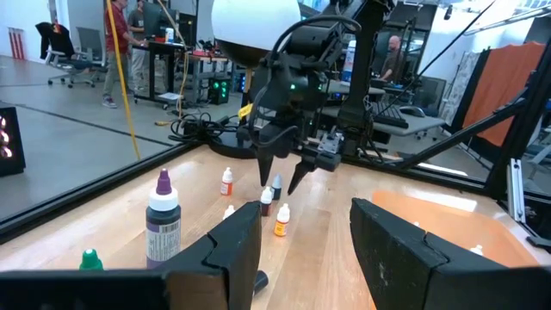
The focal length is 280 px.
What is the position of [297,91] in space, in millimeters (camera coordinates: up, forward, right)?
(89, 375, 26)

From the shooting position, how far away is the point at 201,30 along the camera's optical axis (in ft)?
15.07

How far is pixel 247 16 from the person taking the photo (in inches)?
21.79

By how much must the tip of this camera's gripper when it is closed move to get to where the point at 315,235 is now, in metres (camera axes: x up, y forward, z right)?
(-0.097, 0.309, 0.046)

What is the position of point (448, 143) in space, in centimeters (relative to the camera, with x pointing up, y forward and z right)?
(3.6, 67.8, 41.9)

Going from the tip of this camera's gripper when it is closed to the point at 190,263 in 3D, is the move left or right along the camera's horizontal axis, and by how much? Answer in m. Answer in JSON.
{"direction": "left", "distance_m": 0.029}

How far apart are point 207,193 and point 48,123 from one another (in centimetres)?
362.5

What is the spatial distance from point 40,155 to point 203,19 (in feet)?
10.61

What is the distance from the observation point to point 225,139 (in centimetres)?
70.1

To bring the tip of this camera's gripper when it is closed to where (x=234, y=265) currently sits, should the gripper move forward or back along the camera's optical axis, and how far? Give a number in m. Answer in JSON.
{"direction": "back", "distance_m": 0.044}

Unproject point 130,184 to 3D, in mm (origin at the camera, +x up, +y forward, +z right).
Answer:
(-45, 475, -253)

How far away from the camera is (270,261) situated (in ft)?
1.15

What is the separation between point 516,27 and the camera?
149.73 inches

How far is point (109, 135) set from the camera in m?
3.06

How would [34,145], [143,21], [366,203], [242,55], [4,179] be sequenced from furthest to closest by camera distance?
[143,21] > [34,145] > [4,179] > [242,55] > [366,203]

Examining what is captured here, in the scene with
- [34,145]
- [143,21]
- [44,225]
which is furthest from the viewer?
[143,21]

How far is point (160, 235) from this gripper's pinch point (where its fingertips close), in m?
0.22

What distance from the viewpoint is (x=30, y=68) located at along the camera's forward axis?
5198mm

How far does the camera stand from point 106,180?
1.462ft

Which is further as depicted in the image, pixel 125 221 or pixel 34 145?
pixel 34 145

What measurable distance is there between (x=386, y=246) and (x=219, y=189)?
0.46 meters

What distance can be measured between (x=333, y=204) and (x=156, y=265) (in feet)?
1.07

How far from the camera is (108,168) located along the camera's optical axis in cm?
235.0

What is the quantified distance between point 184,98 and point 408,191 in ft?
14.46

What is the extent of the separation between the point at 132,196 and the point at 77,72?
569.8cm

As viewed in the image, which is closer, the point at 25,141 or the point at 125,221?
the point at 125,221

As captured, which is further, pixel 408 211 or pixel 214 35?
pixel 214 35
